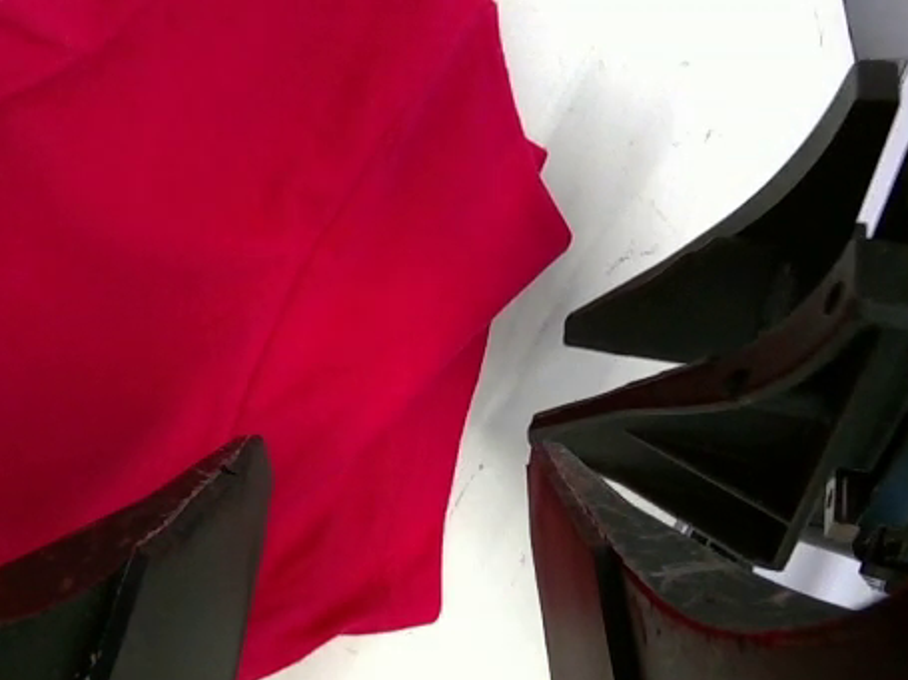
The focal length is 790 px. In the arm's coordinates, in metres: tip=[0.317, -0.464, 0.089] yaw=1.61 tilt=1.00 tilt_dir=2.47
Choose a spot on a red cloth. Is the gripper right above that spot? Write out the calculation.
Red cloth: pixel (170, 162)
Spot straight below the gripper: (224, 405)
Offset right in the image ~ -0.013 m
Offset up in the image ~ 0.058 m
Image right, in the arm's axes = (cos(yaw), sin(yaw)) = (cos(1.61), sin(1.61)) = (-0.039, 0.999)
Image up, in the arm's axes = (-sin(yaw), cos(yaw)) = (-0.999, -0.039)
Move = offset right * image right + offset up * image up = -0.013 * (-0.039, 0.999) + 0.058 * (-0.999, -0.039) = (-0.057, -0.015) m
New position = tip + move = (0.317, -0.464) + (-0.057, -0.015) = (0.260, -0.479) m
Length of the move = sqrt((-0.057)**2 + (-0.015)**2) = 0.059 m
Lined up (within 0.02 m)? 0.059 >= 0.02, so no
